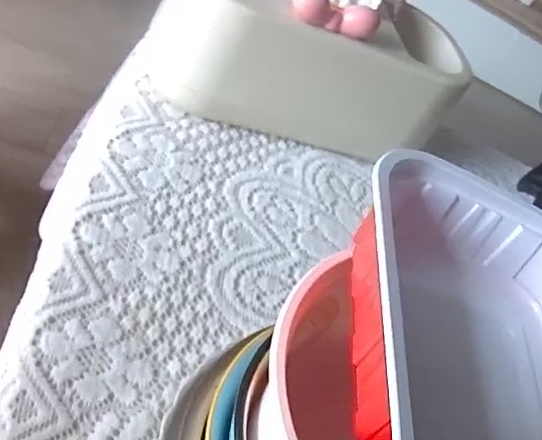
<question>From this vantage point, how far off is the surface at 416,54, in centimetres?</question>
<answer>51.3 cm</answer>
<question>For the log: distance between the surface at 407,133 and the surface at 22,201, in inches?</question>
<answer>23.6 in</answer>
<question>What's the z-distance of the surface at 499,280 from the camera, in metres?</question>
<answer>0.233 m</answer>
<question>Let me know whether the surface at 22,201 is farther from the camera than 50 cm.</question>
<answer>yes</answer>
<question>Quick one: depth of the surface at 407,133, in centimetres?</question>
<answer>47.9 cm</answer>
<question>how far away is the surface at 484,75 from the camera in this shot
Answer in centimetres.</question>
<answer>184.1 cm</answer>
